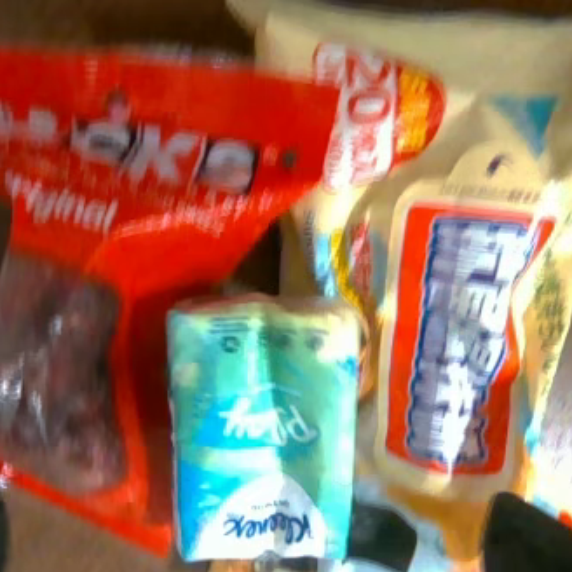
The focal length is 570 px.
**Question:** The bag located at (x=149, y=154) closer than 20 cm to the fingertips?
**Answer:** yes

